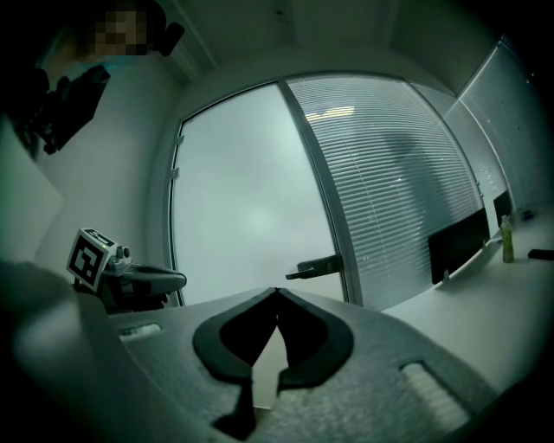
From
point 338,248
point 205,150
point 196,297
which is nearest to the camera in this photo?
point 338,248

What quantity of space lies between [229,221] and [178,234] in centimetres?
33.9

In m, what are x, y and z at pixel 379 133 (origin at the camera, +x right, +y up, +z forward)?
(0.544, 0.468, 0.519)

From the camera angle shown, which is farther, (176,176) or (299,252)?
(176,176)

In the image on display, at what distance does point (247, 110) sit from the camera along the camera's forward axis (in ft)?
2.230

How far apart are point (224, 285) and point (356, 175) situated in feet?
2.553

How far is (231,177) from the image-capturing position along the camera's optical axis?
24.20 inches

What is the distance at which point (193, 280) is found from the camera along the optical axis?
1.870 feet

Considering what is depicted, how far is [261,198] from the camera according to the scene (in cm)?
57.5

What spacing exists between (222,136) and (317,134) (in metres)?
0.543

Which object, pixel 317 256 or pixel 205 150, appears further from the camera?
pixel 205 150

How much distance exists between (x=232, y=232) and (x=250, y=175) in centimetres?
28.3

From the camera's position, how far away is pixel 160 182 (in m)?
0.675

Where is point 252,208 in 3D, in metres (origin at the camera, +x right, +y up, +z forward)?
(-0.116, 0.052, 0.575)

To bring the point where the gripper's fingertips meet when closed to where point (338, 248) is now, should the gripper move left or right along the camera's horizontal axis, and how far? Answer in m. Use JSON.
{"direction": "right", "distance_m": 0.244}

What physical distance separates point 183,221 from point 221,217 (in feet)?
0.817

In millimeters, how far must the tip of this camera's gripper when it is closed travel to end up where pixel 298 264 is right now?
433

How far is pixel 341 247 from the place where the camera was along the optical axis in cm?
47.0

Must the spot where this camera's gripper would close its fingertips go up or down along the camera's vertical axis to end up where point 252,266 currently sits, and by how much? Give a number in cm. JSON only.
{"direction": "down", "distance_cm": 14.3}

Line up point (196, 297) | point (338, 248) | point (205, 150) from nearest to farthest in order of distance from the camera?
point (338, 248), point (196, 297), point (205, 150)

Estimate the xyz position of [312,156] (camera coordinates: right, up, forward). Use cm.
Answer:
(15.6, 29.0, 54.3)

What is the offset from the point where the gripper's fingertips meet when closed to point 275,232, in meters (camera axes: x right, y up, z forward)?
(-0.004, 0.003, 0.439)

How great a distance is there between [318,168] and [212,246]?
1.969ft

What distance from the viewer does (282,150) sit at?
595 millimetres

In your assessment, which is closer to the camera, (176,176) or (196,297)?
(196,297)

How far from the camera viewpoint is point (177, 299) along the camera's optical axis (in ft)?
1.737

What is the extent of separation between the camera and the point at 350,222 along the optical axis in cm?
49.1
